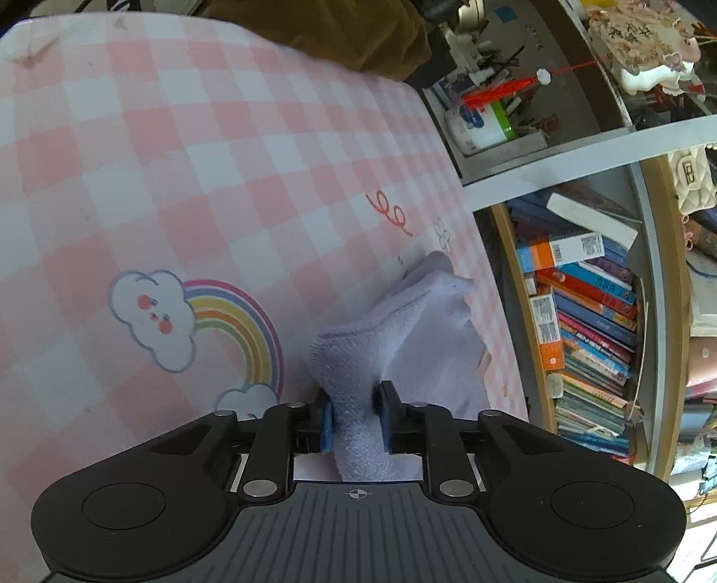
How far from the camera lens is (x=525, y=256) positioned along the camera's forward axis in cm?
47.9

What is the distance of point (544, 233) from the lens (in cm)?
49.2

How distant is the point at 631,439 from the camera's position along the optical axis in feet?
1.947

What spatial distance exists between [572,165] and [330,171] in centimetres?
36.0

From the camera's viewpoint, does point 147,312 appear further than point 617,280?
No

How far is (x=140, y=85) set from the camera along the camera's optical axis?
10.5 cm

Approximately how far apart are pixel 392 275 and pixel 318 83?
16.5 centimetres

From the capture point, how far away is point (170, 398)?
0.106 metres

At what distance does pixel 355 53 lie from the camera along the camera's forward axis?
0.230 metres

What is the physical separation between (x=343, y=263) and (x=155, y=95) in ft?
0.473

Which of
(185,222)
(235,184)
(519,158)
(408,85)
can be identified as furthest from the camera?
(519,158)

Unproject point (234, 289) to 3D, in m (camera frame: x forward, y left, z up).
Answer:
(0.138, 0.054, 0.009)

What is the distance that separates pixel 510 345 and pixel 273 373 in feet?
1.476

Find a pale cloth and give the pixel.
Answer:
(403, 341)

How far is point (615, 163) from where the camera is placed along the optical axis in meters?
0.323

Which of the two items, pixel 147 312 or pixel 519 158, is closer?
pixel 147 312

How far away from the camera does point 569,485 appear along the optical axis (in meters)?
0.053

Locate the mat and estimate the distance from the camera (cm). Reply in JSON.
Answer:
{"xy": [157, 179], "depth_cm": 11.3}

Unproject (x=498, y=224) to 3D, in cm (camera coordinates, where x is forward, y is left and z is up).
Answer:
(47.3, -21.4, 13.0)
